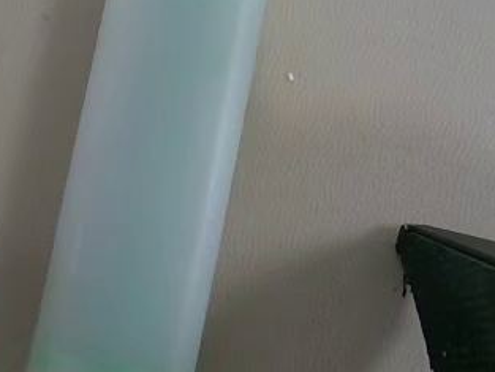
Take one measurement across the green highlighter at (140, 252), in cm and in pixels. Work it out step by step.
True size ~ 2.4 cm
Opposite edges: (56, 236), (214, 267)
Apparent size = sqrt((214 - 56)**2 + (267 - 236)**2) = 161 px
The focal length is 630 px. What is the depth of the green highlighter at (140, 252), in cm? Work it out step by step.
Depth = focal length * true size / apparent size = 630 * 2.4 / 161 = 9.4 cm
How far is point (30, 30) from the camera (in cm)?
10.8
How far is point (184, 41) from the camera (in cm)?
9.0
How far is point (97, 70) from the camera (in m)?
0.093
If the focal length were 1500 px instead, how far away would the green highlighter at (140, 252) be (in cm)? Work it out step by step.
Depth = focal length * true size / apparent size = 1500 * 2.4 / 161 = 22.4 cm
